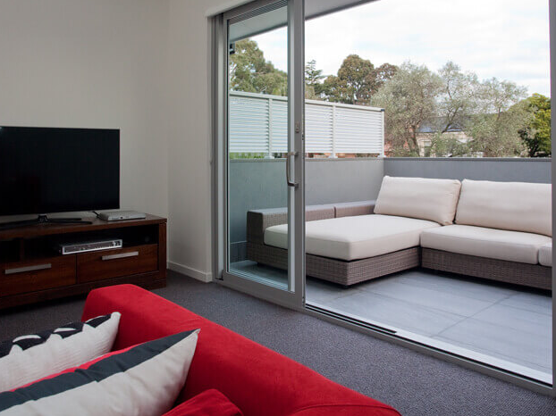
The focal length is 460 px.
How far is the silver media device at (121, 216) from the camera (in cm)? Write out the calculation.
Edge pixels: (97, 216), (145, 213)
Real span ≈ 38.5 cm
Span in pixels = √((145 − 97)² + (216 − 213)²) = 48 px
Distance = focal length × real span / span in pixels = 460 × 38.5 / 48 = 369.0 cm
